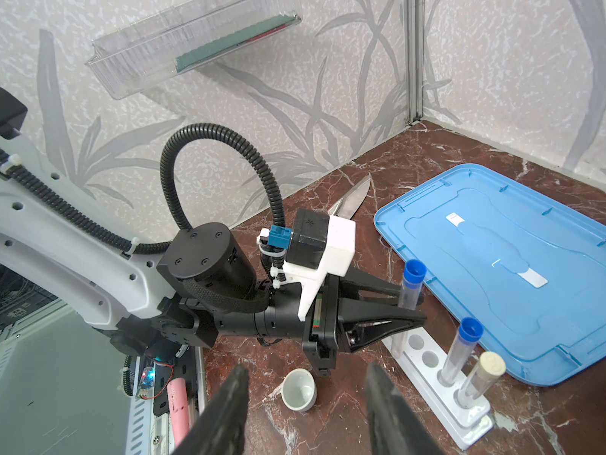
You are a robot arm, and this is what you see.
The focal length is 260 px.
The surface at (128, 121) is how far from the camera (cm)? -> 54.3 cm
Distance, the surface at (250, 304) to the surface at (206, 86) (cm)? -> 50.7 cm
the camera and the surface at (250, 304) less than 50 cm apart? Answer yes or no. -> Yes
